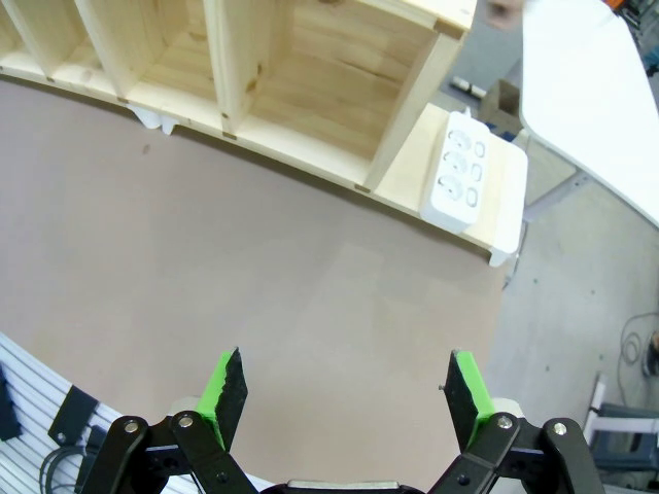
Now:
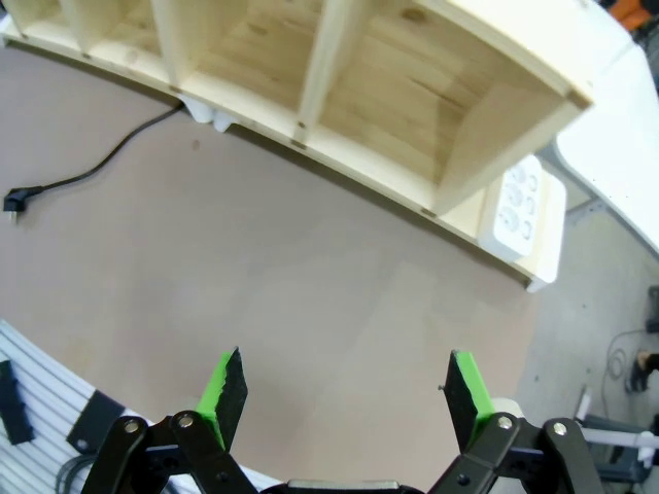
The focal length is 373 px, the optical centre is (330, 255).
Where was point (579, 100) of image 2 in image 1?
[449, 29]
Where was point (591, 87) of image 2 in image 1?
[467, 15]
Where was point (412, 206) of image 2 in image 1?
[345, 183]
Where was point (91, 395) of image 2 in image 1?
[68, 390]
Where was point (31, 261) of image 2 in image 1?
[8, 265]
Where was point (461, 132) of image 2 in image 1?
[396, 106]
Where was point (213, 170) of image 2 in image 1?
[161, 169]
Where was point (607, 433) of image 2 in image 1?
[624, 421]
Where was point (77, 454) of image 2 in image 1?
[57, 446]
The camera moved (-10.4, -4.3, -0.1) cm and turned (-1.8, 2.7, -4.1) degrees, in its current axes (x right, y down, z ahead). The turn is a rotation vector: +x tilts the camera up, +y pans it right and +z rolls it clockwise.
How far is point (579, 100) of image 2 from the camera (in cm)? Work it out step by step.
Same point in image 1: (449, 29)
Lens distortion: too large to triangulate
Depth by eye: about 22.0 cm
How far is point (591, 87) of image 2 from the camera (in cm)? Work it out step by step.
Same point in image 1: (467, 15)
Lens distortion: too large to triangulate
Depth by eye: about 21.9 cm
